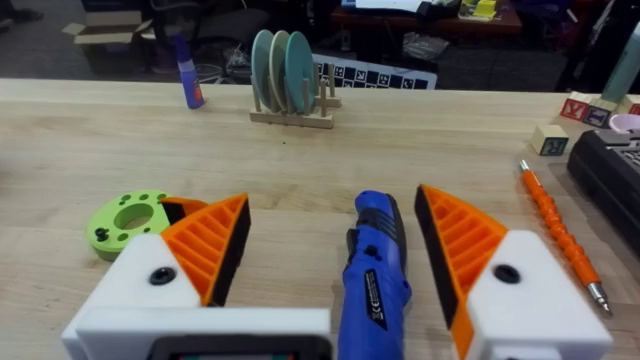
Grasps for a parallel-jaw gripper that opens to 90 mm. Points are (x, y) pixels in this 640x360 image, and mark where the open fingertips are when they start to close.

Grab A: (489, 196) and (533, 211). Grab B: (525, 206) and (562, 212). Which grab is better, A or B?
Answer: B

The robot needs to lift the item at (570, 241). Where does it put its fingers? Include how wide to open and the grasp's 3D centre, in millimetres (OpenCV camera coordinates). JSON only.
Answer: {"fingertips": [[536, 228], [570, 229]], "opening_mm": 34, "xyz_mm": [236, 56, 378]}

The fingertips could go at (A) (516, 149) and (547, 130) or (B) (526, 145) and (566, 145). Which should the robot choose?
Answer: B

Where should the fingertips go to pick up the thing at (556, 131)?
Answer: [[524, 143], [569, 147]]

